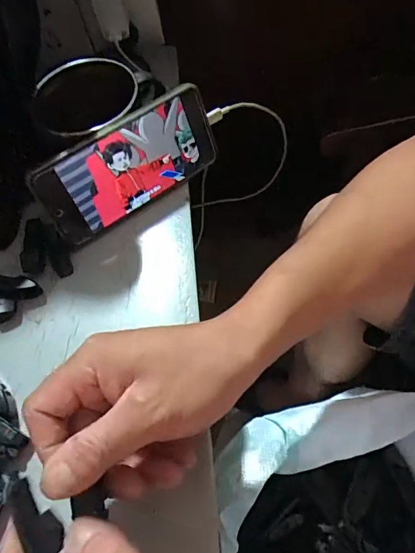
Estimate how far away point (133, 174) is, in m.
0.371
